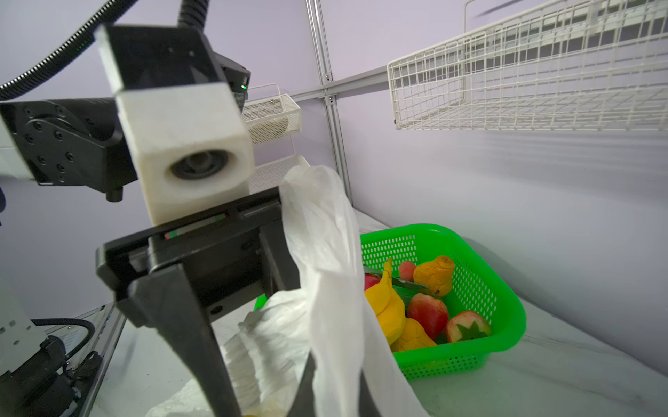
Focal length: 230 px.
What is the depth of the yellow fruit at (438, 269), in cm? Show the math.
Real span ≈ 6.0 cm
Endpoints: (428, 286), (447, 256)
Apparent span = √((447 − 428)² + (286 − 256)²) = 36 px
Depth = focal length × real span / apparent span = 230 × 6.0 / 36 = 38.3 cm
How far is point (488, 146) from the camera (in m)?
0.40
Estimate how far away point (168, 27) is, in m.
0.07
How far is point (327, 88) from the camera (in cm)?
74.8
